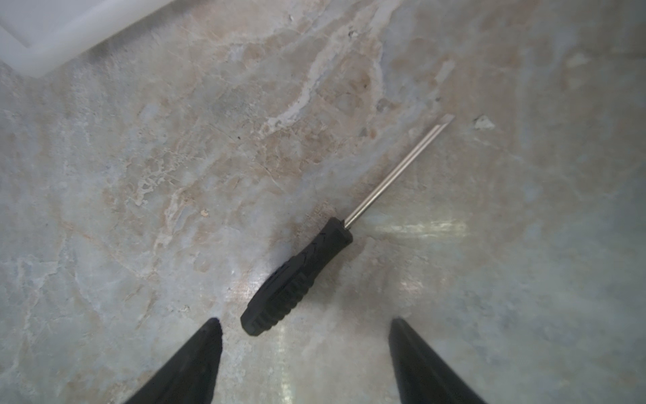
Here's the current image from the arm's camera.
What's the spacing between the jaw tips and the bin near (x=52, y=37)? approx. 17.6 cm
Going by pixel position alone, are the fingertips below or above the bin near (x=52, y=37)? below
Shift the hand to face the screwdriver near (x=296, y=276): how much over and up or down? left 1.0 cm, up 0.4 cm
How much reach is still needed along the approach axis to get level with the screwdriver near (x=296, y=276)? approx. 2.5 cm
